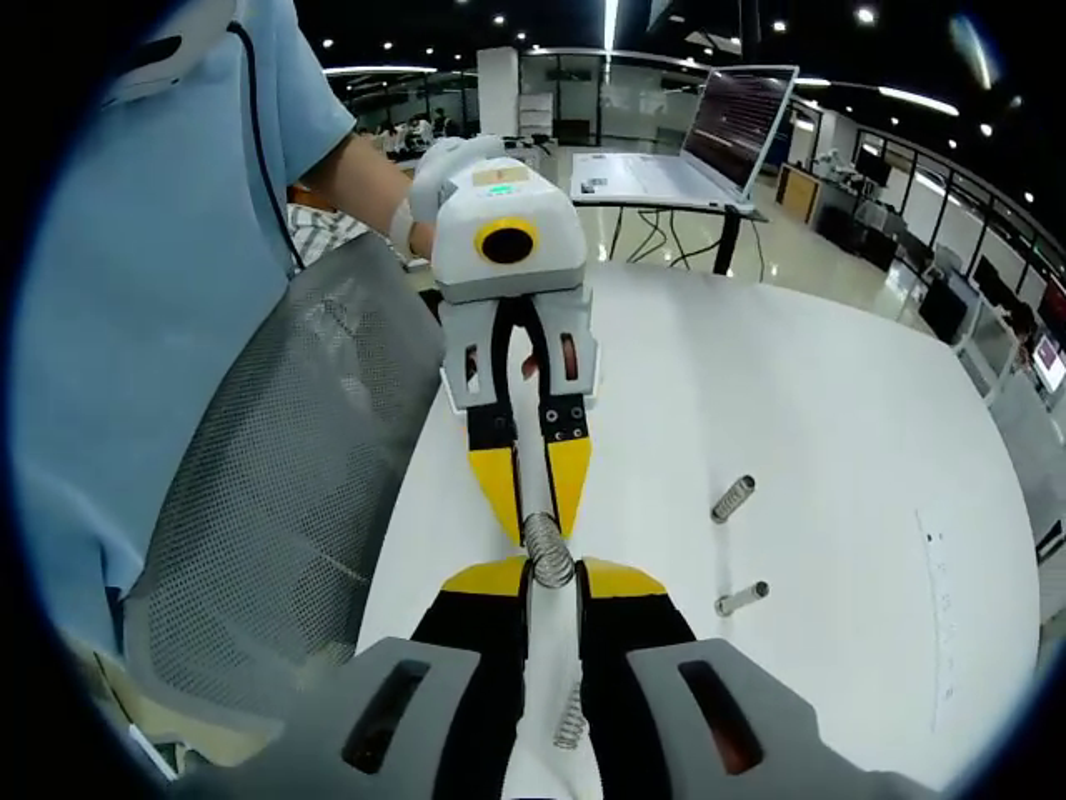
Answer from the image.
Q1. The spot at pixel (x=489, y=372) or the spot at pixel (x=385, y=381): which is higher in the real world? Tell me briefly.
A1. It's the spot at pixel (x=489, y=372).

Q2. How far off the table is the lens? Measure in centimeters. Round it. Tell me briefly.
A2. The camera is at 26 cm.

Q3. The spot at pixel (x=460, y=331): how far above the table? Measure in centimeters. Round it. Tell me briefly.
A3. Its height is 15 cm.

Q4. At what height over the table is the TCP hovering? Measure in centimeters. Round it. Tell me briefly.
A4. I'd estimate 12 cm.

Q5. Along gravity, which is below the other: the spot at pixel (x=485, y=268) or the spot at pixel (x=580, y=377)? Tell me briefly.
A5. The spot at pixel (x=580, y=377) is lower.

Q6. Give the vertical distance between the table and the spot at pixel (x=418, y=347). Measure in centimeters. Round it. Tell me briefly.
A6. It's 3 cm up.

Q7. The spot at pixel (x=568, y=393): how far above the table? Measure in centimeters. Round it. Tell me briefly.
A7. Its height is 13 cm.

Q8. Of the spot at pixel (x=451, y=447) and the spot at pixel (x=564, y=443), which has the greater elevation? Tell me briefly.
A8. It's the spot at pixel (x=564, y=443).

